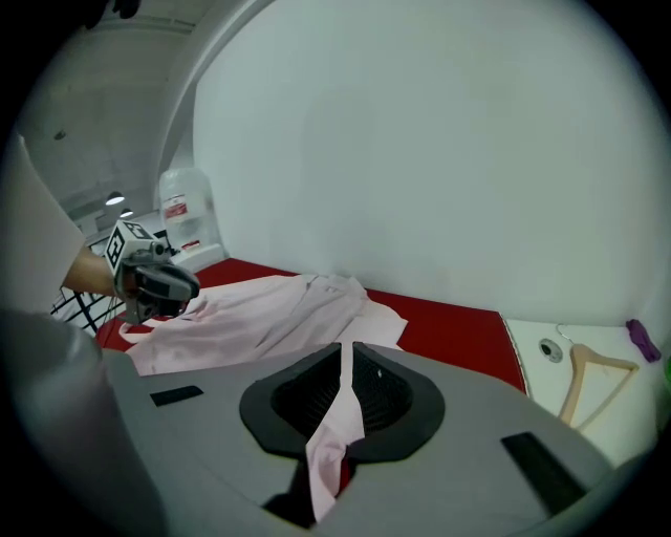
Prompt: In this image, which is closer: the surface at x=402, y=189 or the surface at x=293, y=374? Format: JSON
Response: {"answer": "surface at x=293, y=374"}

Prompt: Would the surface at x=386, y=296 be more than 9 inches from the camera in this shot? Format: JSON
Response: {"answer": true}

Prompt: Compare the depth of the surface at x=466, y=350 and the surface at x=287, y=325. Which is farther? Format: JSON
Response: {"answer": "surface at x=287, y=325"}

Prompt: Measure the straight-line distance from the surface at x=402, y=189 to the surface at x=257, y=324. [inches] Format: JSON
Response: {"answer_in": 16.7}

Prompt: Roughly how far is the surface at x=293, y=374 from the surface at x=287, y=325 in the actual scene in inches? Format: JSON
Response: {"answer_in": 10.4}

